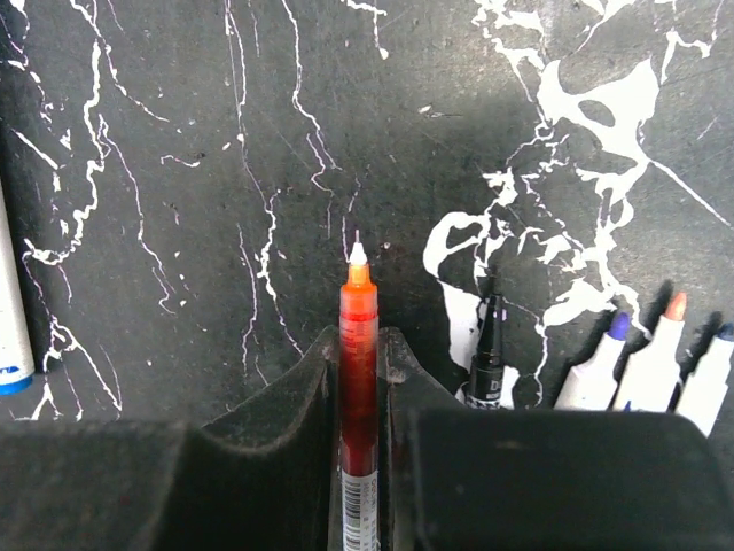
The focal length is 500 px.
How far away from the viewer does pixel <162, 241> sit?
Approximately 6.4 in.
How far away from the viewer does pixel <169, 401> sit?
Approximately 7.2 in.
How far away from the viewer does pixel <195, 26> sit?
Approximately 5.5 in.
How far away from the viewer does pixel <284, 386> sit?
Approximately 3.8 in.
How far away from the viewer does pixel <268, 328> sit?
Approximately 6.4 in.
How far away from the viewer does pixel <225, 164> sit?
Approximately 5.9 in.
